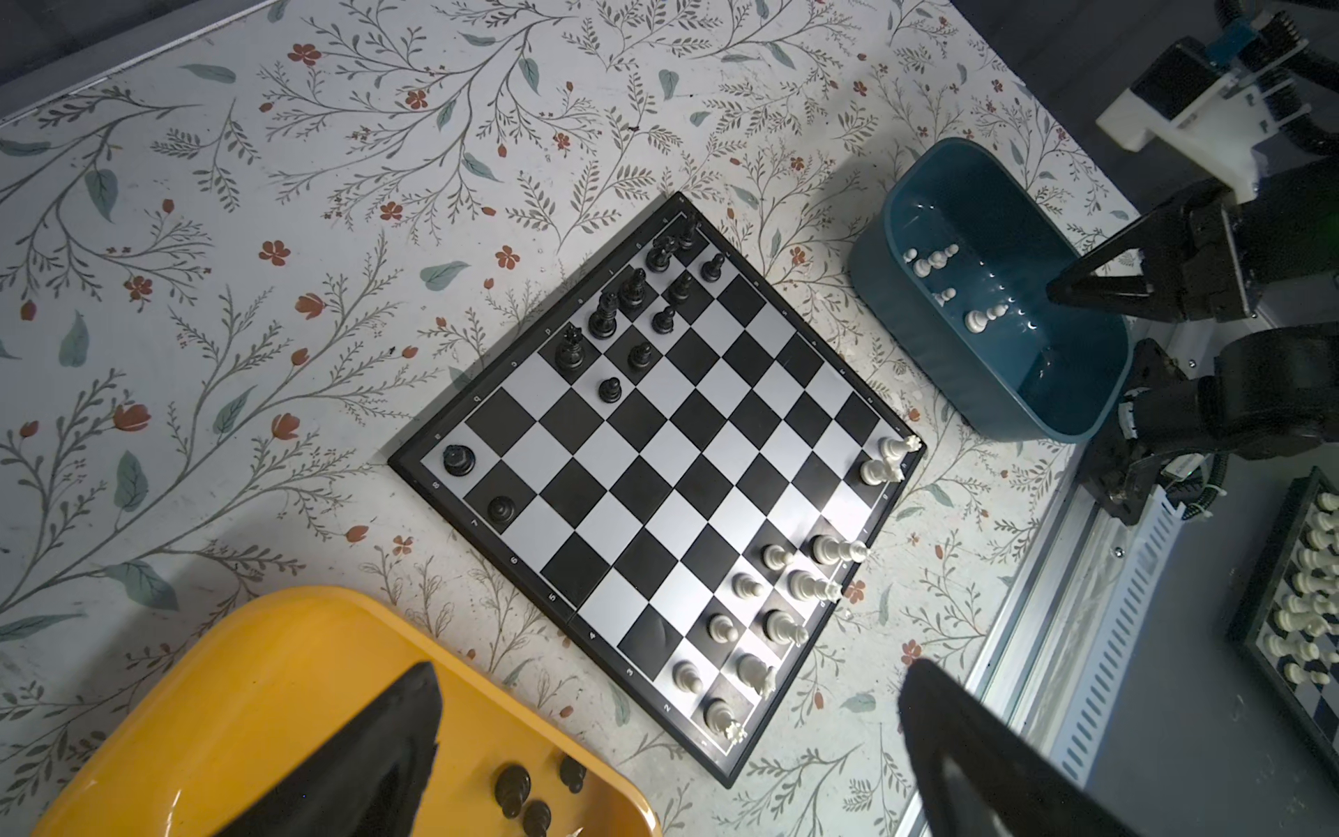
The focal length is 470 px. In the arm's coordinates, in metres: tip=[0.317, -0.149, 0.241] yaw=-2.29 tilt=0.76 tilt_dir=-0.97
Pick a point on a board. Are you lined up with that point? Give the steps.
Board: pixel (653, 486)
Spot straight below the gripper: (587, 597)
Gap right in the image ≈ 0.041 m
Gap up in the image ≈ 0.065 m
Image right, in the arm's axes = (cos(yaw), sin(yaw)) = (cos(-2.29), sin(-2.29)) = (-0.659, -0.752)
Image up, in the arm's axes = (-sin(yaw), cos(yaw)) = (0.752, -0.659)
Move = gap right · image right + gap up · image up = 0.041 · (-0.659, -0.752) + 0.065 · (0.752, -0.659) = (0.022, -0.074) m
Goal = tip + move = (0.317, -0.149) + (0.022, -0.074) = (0.339, -0.223) m
Distance to move = √(0.022² + (-0.074)²) = 0.077 m
Lined up (within 0.02 m)? 0.077 ≥ 0.02, so no
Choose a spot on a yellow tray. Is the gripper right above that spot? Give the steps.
Yellow tray: pixel (276, 678)
Spot straight below the gripper: (587, 597)
Gap right in the image ≈ -0.167 m
Gap up in the image ≈ -0.036 m
Image right, in the arm's axes = (cos(yaw), sin(yaw)) = (cos(-2.29), sin(-2.29)) = (-0.659, -0.752)
Image up, in the arm's axes = (-sin(yaw), cos(yaw)) = (0.752, -0.659)
Move = gap right · image right + gap up · image up = -0.167 · (-0.659, -0.752) + (-0.036) · (0.752, -0.659) = (0.083, 0.149) m
Goal = tip + move = (0.317, -0.149) + (0.083, 0.149) = (0.400, 0.000) m
Distance to move = √(0.083² + 0.149²) = 0.171 m
Lined up (within 0.02 m)? 0.171 ≥ 0.02, so no
